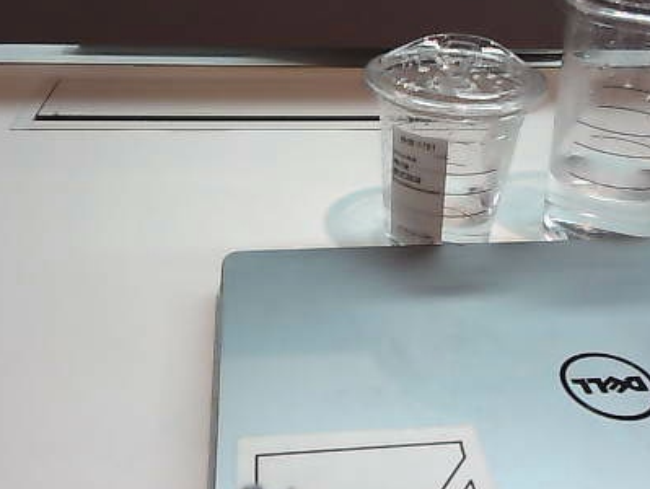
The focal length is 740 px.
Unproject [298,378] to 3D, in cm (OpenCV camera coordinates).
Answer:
(-1.1, 5.6, 31.1)

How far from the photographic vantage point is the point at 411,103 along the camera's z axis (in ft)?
1.18

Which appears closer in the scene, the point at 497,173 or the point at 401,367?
the point at 401,367

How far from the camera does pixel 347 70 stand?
0.70 meters

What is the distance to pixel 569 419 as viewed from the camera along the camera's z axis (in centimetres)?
29.4

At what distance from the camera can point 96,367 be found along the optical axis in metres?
0.34

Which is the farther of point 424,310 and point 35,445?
point 424,310

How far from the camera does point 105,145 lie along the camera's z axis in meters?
0.54

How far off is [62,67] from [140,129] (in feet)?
0.55

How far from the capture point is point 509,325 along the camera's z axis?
0.34 metres

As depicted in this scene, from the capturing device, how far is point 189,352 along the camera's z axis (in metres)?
0.35

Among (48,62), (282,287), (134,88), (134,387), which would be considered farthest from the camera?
(48,62)

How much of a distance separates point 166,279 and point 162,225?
5.9 centimetres

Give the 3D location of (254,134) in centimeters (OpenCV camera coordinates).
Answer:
(-5.4, -8.5, 57.0)

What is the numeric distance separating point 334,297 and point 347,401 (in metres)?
0.07

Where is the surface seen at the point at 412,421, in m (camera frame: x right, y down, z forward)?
(0.035, 0.069, 0.292)

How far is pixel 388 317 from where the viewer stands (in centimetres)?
34.7

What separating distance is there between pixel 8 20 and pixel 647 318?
57.2cm

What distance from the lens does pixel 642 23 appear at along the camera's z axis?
352mm

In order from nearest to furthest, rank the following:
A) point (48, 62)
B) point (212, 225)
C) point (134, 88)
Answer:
1. point (212, 225)
2. point (134, 88)
3. point (48, 62)

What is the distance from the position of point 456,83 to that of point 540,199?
0.15 m

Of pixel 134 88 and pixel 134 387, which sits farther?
pixel 134 88

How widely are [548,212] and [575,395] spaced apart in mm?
167
